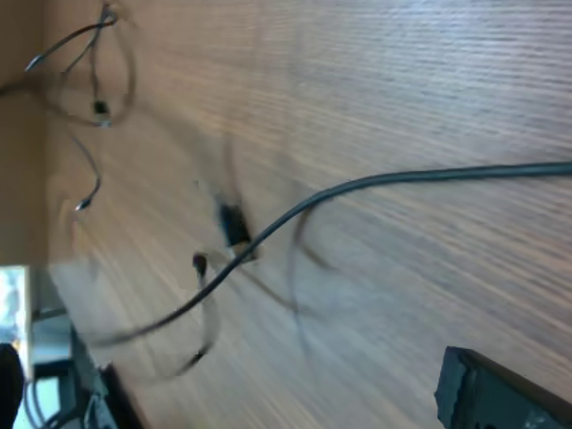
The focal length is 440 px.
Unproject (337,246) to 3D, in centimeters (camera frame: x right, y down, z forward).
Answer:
(2.5, 1.6, 22.5)

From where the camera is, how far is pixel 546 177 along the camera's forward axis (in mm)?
151

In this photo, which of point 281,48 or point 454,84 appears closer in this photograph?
point 454,84

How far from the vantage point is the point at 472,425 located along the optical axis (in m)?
0.091

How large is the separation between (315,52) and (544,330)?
6.10 inches

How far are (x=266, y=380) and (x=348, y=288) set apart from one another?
0.104 metres

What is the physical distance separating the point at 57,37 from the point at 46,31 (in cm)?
7.7

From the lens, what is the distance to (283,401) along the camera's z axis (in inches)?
10.78

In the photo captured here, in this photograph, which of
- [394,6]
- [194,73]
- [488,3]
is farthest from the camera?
[194,73]

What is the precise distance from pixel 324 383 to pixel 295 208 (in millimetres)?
96

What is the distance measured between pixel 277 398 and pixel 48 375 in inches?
93.36

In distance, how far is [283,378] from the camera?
271 mm

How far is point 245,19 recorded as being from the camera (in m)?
0.266

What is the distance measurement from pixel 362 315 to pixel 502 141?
0.101 m

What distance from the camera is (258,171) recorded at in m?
0.269

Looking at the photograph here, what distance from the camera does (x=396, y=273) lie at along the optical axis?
0.200 meters

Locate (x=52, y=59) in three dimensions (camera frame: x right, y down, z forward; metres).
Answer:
(-0.373, -0.249, 0.661)

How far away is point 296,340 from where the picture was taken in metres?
0.257

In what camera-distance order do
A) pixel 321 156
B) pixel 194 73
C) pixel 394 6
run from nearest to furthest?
pixel 394 6 < pixel 321 156 < pixel 194 73

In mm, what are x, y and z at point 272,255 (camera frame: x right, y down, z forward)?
(-9, 25, 267)

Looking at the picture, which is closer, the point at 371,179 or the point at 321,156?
the point at 371,179

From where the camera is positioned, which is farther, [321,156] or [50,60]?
[50,60]

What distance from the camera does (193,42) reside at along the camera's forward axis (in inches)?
12.44
